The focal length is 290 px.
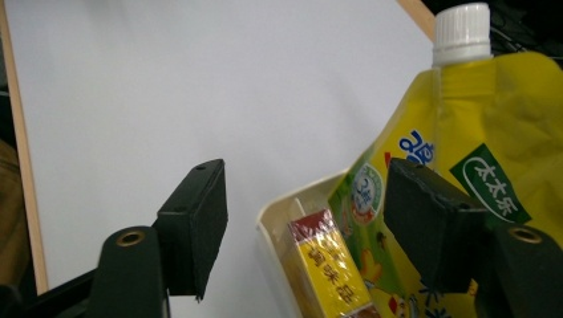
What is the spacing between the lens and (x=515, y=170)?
4.03 inches

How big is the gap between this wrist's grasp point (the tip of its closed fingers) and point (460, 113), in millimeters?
72

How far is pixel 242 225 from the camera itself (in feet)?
0.856

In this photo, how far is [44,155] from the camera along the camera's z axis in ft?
0.859

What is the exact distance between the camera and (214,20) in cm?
37.1

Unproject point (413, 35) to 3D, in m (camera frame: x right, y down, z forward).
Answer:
(0.195, -0.183, 0.422)

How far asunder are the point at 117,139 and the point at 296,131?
0.590 feet

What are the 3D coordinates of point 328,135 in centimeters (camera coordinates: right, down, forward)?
(5.2, -2.6, 31.9)

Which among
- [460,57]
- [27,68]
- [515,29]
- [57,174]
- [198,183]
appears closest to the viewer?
[198,183]

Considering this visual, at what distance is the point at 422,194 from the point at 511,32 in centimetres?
218.1

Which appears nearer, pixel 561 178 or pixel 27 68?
pixel 561 178

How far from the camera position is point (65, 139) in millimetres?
271

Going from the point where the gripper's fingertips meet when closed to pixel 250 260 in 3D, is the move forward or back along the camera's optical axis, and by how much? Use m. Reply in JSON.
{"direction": "forward", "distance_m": 0.136}

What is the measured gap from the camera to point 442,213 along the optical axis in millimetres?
70

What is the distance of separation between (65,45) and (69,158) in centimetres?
14.4

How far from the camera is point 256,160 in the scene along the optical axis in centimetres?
29.2

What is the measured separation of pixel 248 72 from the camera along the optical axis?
0.342m

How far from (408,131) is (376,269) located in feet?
0.273

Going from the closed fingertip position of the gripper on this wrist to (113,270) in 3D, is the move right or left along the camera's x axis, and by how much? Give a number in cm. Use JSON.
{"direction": "left", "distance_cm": 4.1}

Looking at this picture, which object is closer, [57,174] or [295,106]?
[57,174]

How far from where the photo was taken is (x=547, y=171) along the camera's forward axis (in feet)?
0.303

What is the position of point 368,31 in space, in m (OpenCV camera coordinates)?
(0.125, -0.183, 0.410)

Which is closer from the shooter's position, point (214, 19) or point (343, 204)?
point (343, 204)

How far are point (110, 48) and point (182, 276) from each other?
0.344 meters

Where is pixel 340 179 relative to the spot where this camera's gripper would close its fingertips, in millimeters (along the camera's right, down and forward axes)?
(41, 11, 132)

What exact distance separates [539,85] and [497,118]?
17mm

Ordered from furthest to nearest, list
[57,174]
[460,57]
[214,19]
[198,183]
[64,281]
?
[214,19], [57,174], [64,281], [460,57], [198,183]
